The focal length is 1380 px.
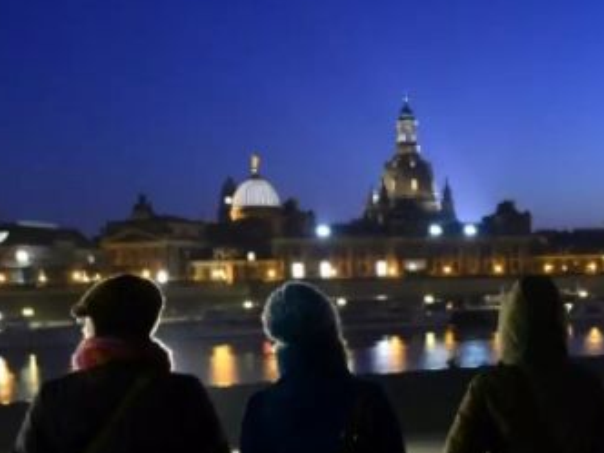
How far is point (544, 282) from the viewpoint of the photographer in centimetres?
405

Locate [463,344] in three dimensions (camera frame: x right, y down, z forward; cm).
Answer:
(814, 602, 6986)

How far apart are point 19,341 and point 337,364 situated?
77.2 m

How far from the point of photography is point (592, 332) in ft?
256

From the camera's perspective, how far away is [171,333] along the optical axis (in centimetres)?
8141

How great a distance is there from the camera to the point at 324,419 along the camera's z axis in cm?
390

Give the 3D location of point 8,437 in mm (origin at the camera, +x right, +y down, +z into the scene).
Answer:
(-4092, 2984, 20127)

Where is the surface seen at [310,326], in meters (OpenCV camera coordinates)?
(0.02, 0.28, 3.94)

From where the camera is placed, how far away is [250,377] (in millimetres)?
48980

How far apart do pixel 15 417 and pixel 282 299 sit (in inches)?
702

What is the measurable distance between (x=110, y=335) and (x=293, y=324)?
0.51 m

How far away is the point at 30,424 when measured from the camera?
12.7 ft

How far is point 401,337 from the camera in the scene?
7845cm

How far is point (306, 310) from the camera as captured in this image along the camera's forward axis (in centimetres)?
395

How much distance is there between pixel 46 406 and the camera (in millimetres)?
3847

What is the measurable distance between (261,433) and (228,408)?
19207 millimetres
